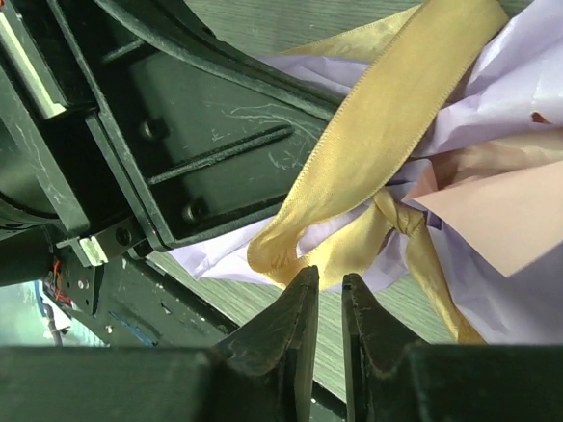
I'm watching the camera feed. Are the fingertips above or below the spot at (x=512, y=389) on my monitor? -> Above.
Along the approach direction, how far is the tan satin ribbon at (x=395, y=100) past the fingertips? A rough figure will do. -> 1 in.
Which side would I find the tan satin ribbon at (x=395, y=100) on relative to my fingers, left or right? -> Right.
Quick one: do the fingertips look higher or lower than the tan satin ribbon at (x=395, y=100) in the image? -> Lower.
